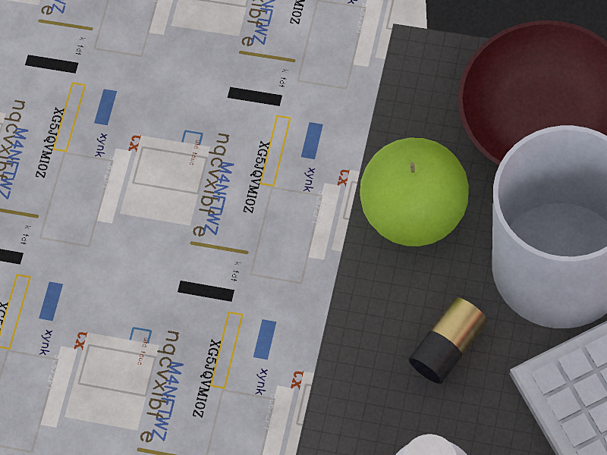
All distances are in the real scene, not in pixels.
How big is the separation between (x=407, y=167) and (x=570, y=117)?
0.448 ft

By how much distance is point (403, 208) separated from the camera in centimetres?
127.8

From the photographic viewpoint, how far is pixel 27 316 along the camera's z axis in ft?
7.662

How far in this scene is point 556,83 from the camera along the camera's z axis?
4.471ft

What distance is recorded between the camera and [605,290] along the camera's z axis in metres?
1.255

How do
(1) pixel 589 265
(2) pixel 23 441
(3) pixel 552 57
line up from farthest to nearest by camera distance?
(2) pixel 23 441, (3) pixel 552 57, (1) pixel 589 265

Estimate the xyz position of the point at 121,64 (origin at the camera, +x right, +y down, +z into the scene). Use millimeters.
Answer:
(-219, -195, 2455)

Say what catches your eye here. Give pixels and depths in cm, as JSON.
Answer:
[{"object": "battery", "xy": [448, 340], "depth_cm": 127.4}]

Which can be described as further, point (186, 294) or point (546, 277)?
point (186, 294)

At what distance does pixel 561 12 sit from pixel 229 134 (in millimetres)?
841

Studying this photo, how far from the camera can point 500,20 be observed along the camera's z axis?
5.424ft

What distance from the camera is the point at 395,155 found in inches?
50.72

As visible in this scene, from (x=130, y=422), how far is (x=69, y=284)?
184 millimetres

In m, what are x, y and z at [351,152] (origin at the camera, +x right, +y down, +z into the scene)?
(0.056, -0.088, 2.386)

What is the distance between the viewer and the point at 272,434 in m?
2.257

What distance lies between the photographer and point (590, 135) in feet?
4.031

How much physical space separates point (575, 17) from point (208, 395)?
81.2 centimetres

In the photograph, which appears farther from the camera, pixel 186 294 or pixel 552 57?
pixel 186 294
